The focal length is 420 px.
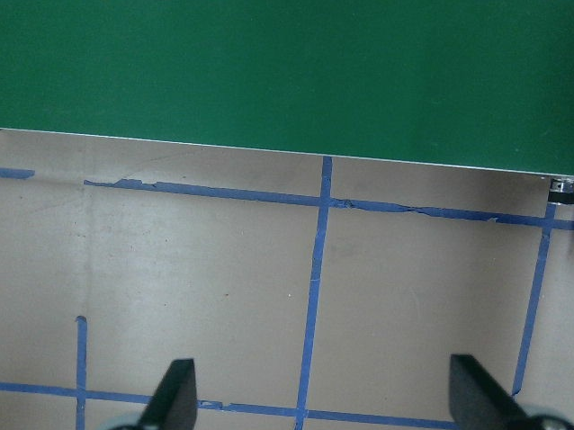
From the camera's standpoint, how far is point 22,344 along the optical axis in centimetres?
46.0

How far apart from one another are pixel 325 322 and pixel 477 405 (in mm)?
339

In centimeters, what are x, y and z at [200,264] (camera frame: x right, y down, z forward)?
(-9.3, 5.3, 44.7)

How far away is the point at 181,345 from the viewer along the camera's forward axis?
1.508 ft

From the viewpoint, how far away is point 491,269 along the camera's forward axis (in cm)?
44.7

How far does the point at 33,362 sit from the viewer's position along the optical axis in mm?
463

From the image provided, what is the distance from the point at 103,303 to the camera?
453mm

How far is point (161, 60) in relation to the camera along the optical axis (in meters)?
0.35

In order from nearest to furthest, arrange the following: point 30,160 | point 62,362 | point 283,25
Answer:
point 283,25
point 30,160
point 62,362

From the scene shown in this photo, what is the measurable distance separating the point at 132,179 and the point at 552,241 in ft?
1.47

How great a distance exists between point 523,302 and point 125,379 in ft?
1.46

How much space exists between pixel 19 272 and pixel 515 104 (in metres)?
0.51

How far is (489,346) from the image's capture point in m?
0.46

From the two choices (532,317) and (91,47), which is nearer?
(91,47)

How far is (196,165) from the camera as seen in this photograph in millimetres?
432

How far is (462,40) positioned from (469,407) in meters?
0.31

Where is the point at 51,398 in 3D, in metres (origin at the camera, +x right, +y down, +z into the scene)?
(-0.264, 0.207, 0.469)

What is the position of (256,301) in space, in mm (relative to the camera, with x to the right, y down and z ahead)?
(-33, 94, 452)

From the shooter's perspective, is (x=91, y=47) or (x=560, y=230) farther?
(x=560, y=230)

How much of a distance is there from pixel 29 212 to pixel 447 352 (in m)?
0.47

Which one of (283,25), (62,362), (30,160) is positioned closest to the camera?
(283,25)

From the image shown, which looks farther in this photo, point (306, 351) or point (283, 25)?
point (306, 351)

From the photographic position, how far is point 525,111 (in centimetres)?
35.4
